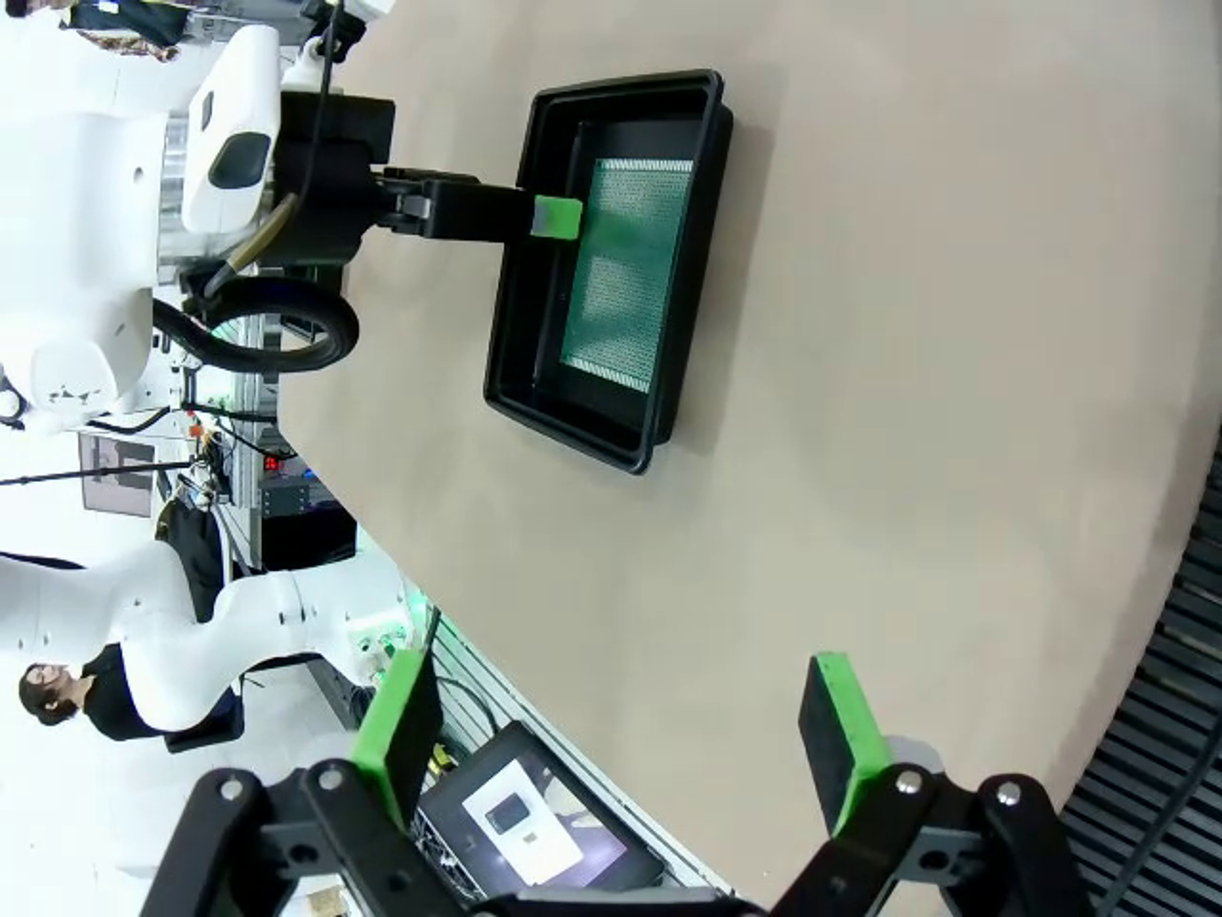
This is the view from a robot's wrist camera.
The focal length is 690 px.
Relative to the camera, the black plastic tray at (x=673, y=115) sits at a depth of 315 mm.
